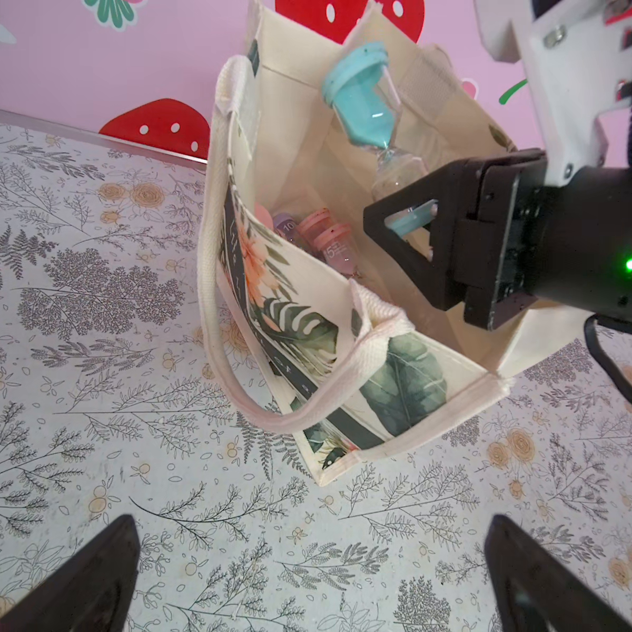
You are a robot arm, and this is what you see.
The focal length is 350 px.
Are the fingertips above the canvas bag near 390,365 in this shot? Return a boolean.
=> False.
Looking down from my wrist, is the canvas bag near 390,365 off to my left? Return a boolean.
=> False
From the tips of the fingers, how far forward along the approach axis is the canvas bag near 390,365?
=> Approximately 7 centimetres.
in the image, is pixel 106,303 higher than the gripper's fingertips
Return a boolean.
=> True.
